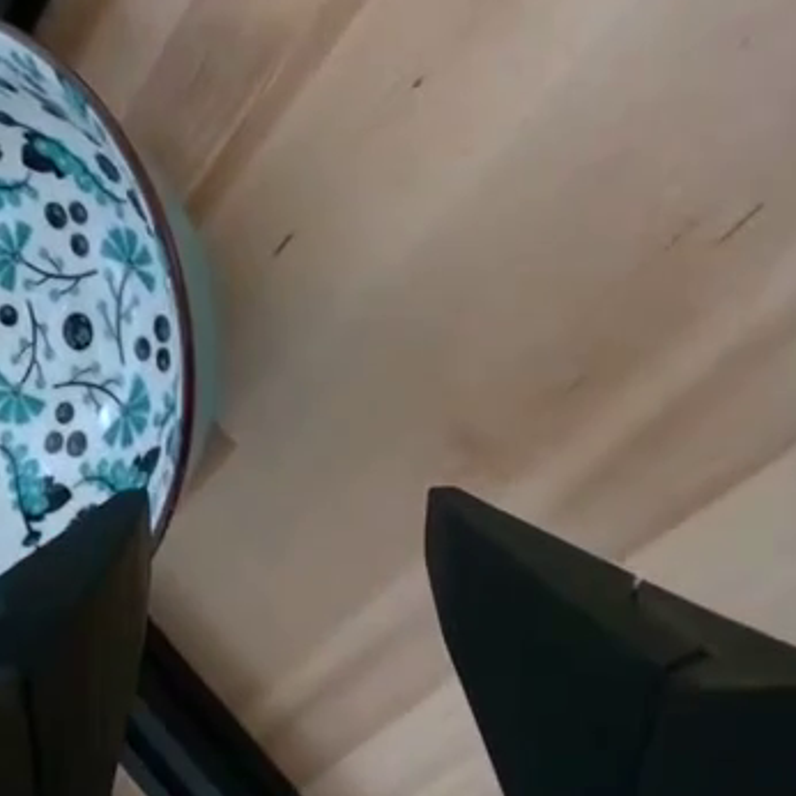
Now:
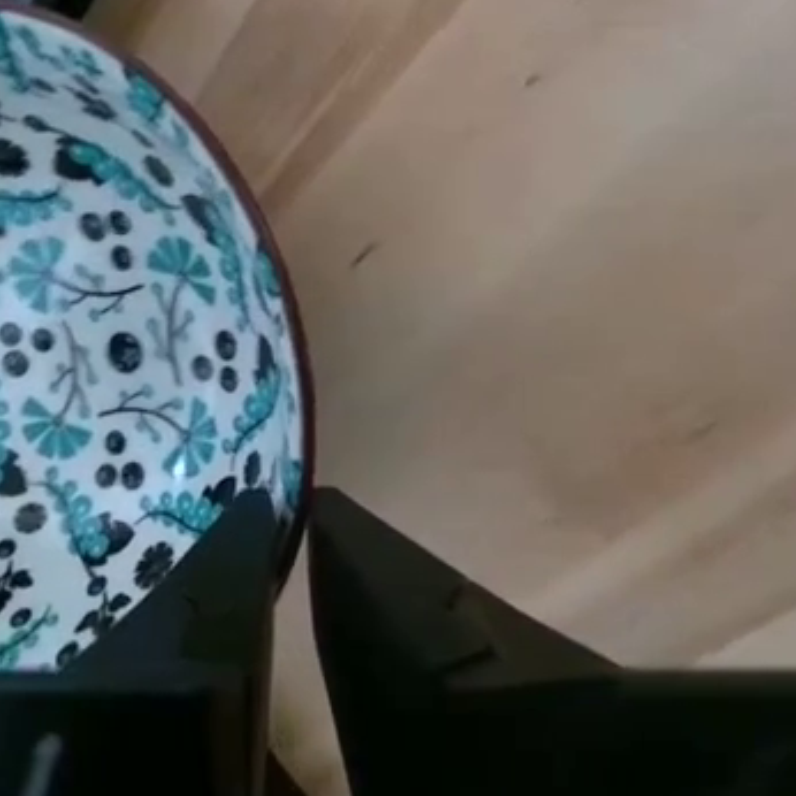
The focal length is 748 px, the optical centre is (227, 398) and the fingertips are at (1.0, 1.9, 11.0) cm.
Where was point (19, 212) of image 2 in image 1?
out of view
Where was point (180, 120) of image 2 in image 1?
[105, 126]
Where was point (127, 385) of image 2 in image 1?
[79, 361]
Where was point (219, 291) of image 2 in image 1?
[158, 279]
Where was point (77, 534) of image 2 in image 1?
[22, 493]
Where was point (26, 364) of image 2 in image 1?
out of view
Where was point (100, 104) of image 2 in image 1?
[52, 104]
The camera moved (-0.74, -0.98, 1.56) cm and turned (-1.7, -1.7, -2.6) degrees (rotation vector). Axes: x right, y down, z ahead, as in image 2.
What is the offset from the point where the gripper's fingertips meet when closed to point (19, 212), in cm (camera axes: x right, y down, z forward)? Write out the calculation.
In image 1: out of view, so can't triangulate
Depth by eye ≈ 15.6 cm
Right of the camera = (x - centre x) · depth / focal length = (19 - 227) · 15.6 / 748 = -4.3 cm
Down from the camera = (y - centre y) · depth / focal length = (212 - 398) · 15.6 / 748 = -3.9 cm
From the fingertips = (right, down, depth) - fingertips = (-4.3, -3.9, 15.6) - (1.0, 1.9, 11.0) = (-5.3, -5.8, 4.6) cm
Between the fingers? no
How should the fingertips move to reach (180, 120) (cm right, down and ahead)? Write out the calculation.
In image 1: (105, 126)
Lens distortion: small
With the camera's turn undone = (105, 126) rotated by (1.7, 1.7, 2.6) degrees = (139, 97)
Shift in x = 139 - 180 = -41 px
Pixels from centre = 139 - 227 = -88 px
Depth = (focal length · move right - pixels from centre · move ahead) / shift = (748 · (-0.74) - (-88) · 1.56) / (-41) = (-553.52 - (-137.28)) / (-41) = -416.24 / (-41) = 10.2 cm
Right of the camera = (x - centre x) · depth / focal length = (180 - 227) · 10.2 / 748 = -0.6 cm
Down from the camera = (y - centre y) · depth / focal length = (120 - 398) · 10.2 / 748 = -3.8 cm
From the fingertips = (right, down, depth) - fingertips = (-0.6, -3.8, 10.2) - (1.0, 1.9, 11.0) = (-1.6, -5.7, -0.8) cm
Between the fingers? no
